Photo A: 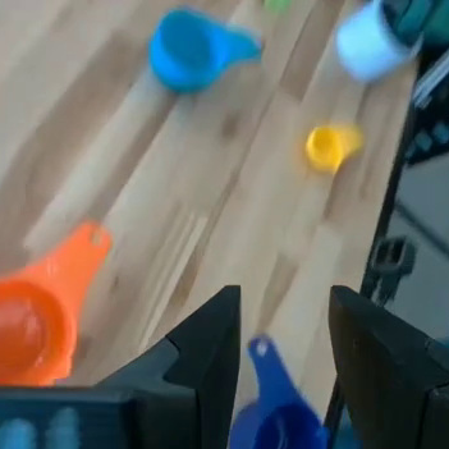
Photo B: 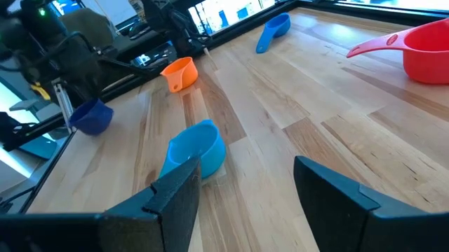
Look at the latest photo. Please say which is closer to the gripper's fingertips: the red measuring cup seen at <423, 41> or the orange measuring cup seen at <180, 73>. red measuring cup
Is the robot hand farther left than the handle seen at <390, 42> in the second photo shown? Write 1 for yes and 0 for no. 1
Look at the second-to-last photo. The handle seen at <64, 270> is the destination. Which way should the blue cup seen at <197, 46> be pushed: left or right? left
